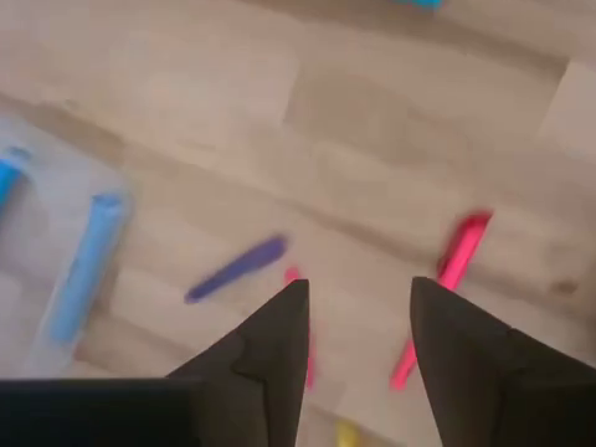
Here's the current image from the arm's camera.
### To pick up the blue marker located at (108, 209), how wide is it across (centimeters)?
2.2 centimeters

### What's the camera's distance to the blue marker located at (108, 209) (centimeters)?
28.1 centimeters

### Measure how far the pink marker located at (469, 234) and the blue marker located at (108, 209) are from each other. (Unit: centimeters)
24.4 centimeters

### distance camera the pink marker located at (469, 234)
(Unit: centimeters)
24.6 centimeters

